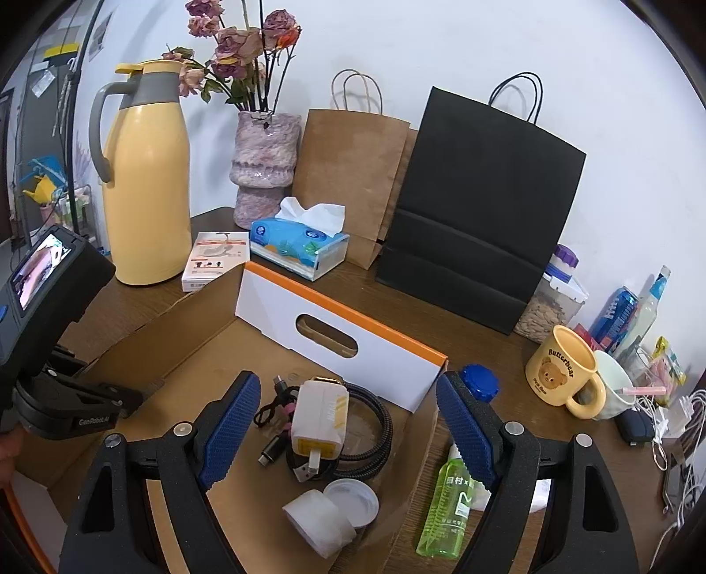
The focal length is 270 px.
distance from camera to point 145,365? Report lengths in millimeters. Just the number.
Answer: 181
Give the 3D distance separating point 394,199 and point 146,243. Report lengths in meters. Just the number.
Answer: 0.377
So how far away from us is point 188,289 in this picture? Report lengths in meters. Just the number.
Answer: 0.312
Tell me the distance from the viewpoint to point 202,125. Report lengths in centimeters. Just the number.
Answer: 54.8
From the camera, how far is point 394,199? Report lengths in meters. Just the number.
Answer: 0.415
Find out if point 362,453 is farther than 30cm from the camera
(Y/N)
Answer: N
